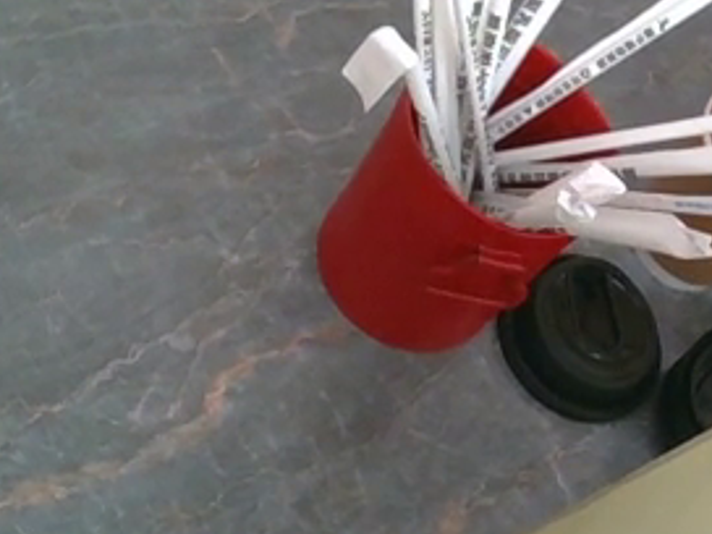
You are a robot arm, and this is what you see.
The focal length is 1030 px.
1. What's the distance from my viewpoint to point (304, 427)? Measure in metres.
The depth is 0.441 m.
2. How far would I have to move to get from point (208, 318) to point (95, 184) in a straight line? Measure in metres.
The distance is about 0.076 m.
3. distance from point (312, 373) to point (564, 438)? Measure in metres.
0.125 m or so.
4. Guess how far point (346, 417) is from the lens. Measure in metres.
Roughly 0.449 m from the viewpoint.
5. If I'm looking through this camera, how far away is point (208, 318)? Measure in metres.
0.452 m or so.
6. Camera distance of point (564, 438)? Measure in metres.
Maybe 0.480 m.
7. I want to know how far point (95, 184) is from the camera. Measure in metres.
Roughly 0.465 m from the viewpoint.
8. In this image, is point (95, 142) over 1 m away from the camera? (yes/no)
No.
